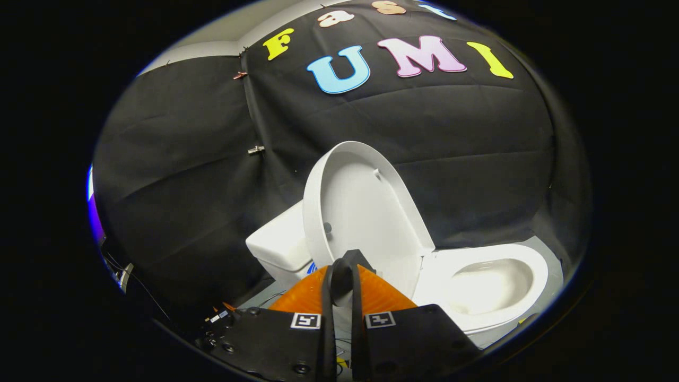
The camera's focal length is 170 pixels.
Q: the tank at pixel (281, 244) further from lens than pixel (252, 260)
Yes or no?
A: No.
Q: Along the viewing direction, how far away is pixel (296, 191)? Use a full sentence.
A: Pixel (296, 191) is at a depth of 111.6 centimeters.
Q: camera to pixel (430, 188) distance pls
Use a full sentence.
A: The distance from the camera to pixel (430, 188) is 75.1 centimeters.
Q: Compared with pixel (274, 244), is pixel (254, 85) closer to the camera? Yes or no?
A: No.
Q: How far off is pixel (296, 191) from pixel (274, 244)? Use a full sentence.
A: The 3D distance between pixel (274, 244) and pixel (296, 191) comes to 98.2 centimeters.
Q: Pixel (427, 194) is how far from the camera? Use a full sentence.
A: Looking through the camera, pixel (427, 194) is about 77.2 centimeters away.
